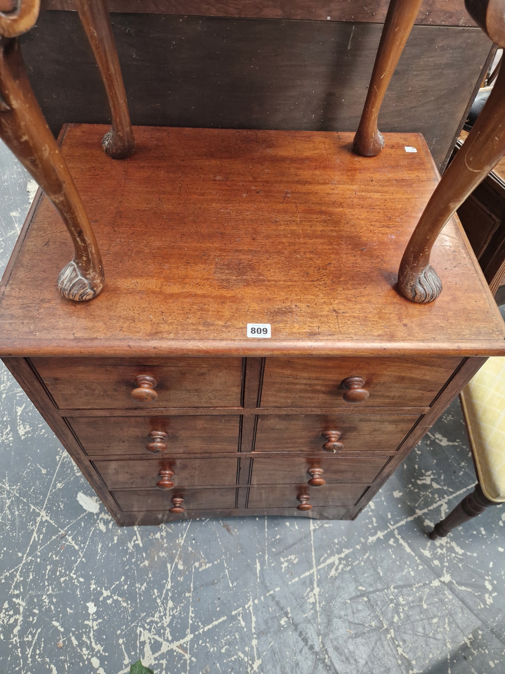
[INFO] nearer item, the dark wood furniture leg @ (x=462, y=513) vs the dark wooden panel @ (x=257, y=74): dark wooden panel
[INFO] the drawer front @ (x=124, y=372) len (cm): 31.2
